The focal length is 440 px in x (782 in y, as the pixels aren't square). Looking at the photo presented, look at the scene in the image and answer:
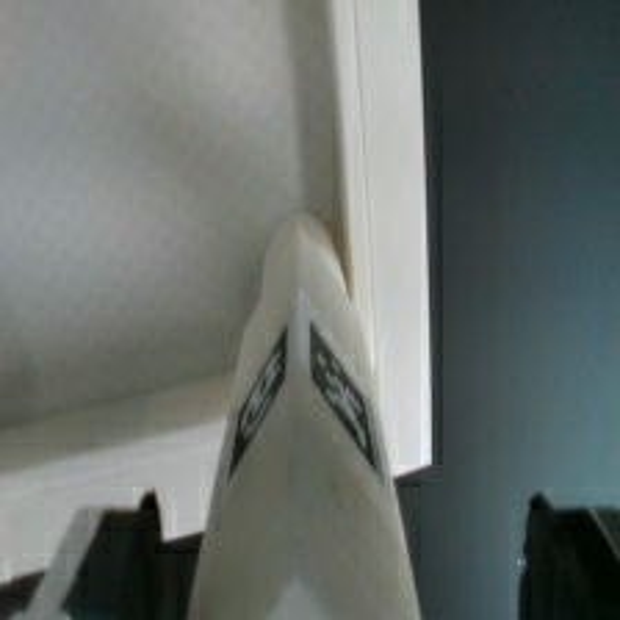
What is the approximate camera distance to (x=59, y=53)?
16.2 cm

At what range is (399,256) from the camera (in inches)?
6.33

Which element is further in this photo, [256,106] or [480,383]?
[480,383]

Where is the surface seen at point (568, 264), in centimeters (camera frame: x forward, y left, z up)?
(19.7, -11.4, 1.0)

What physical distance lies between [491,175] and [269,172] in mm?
94

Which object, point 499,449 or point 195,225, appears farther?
point 499,449

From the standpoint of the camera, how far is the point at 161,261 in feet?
0.594

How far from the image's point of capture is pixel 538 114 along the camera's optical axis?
0.183 m

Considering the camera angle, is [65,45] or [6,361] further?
[6,361]

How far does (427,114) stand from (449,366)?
6.7 cm

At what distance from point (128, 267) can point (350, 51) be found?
103 millimetres

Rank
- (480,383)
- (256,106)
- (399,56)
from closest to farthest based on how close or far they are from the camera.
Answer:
(399,56)
(256,106)
(480,383)

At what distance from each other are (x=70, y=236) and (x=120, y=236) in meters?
0.019

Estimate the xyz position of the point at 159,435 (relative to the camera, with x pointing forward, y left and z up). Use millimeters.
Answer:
(173, 61, -29)

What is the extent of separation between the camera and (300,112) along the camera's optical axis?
0.173 metres

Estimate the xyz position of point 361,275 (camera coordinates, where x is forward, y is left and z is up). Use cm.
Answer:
(16.1, -1.7, 0.6)

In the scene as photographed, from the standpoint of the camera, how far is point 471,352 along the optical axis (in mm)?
202

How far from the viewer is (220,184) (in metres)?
0.177

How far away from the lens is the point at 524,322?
201mm

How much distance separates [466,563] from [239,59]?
0.577 ft

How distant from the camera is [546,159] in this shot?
0.613 ft

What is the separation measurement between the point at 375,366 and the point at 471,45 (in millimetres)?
82

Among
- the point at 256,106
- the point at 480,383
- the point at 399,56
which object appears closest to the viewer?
the point at 399,56
